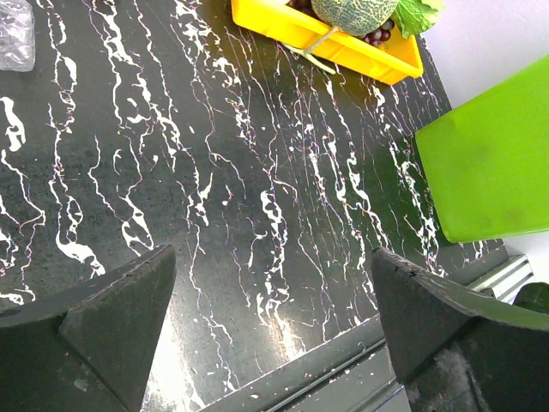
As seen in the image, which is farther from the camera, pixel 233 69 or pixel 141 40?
pixel 233 69

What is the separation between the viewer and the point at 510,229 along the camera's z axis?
529mm

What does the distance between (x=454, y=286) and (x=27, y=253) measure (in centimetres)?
31.9

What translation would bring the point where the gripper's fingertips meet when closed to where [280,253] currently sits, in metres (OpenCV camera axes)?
(0.007, 0.035, 0.264)

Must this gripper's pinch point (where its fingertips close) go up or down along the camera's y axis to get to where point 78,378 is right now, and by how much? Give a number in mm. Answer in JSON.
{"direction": "down", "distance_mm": 20}

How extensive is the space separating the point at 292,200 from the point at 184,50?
23.5 cm

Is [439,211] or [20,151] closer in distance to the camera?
[20,151]

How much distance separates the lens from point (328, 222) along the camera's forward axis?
46.9 centimetres

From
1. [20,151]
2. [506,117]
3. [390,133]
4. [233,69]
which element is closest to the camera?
[20,151]

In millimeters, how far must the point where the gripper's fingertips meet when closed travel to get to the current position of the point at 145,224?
228

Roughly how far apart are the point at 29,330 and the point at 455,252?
2.215 feet

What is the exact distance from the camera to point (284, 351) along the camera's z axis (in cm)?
38.1

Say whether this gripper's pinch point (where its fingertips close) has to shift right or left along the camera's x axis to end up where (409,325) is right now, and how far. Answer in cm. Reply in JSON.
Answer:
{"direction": "right", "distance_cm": 4.4}

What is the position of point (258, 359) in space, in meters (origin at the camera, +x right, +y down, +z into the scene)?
(-0.019, 0.163, 0.362)

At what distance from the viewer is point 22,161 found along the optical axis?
295mm

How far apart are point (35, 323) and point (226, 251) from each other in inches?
12.35

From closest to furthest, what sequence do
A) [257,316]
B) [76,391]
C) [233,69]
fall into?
[76,391]
[257,316]
[233,69]

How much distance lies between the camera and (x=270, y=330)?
379 mm

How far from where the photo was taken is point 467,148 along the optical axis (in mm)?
575

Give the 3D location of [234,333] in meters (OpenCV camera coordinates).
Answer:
(-0.044, 0.133, 0.356)

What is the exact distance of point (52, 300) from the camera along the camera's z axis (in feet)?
0.28

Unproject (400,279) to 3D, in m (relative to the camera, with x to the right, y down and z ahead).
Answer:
(0.042, 0.024, 0.113)

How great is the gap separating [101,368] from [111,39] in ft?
1.28

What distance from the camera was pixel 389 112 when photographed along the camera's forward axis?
0.63m

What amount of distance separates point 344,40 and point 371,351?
1.470 feet

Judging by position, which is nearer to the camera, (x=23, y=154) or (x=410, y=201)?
(x=23, y=154)

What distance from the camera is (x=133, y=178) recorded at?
0.34 metres
